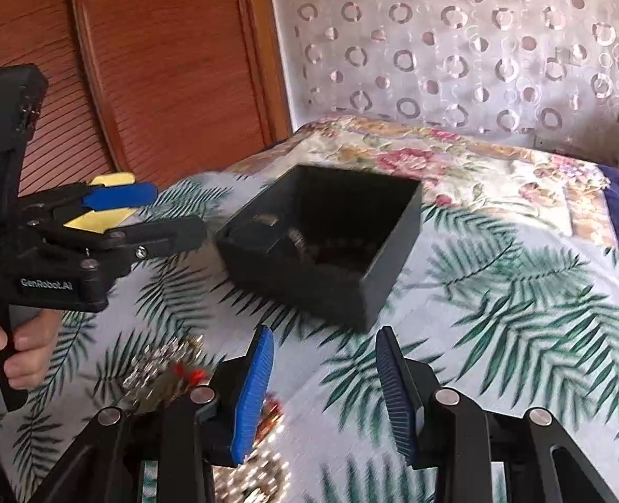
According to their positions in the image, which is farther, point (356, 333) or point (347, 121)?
point (347, 121)

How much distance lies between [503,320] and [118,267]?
9.33 inches

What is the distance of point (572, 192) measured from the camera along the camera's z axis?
2.579 feet

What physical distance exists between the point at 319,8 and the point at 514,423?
233.1 centimetres

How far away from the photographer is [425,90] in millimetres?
1737

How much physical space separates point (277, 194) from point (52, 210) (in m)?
0.19

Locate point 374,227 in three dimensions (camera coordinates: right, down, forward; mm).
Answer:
(61, -22, 296)

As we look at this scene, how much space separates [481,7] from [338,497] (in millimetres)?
2091

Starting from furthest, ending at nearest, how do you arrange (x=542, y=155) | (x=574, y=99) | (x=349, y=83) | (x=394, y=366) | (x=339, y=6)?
(x=349, y=83) → (x=339, y=6) → (x=574, y=99) → (x=542, y=155) → (x=394, y=366)

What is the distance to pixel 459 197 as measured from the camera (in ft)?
2.75

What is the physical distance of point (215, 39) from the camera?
0.98 meters

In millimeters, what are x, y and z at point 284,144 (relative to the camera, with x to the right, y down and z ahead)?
(-108, -446, 1287)

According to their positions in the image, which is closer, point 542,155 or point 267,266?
point 267,266

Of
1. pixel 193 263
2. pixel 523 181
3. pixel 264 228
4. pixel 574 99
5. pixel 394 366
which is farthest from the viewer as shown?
pixel 574 99

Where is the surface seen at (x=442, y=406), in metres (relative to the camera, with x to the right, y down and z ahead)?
(0.033, 0.039, 0.068)

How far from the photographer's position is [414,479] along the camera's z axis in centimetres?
13.0

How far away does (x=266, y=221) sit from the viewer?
0.936 feet

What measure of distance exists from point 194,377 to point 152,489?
0.282ft

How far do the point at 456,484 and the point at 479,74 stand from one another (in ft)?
6.76

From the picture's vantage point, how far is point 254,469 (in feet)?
0.47

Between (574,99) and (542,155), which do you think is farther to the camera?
(574,99)

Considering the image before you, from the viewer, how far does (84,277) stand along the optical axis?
0.10 metres

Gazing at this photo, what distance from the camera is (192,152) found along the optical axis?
106.5 cm
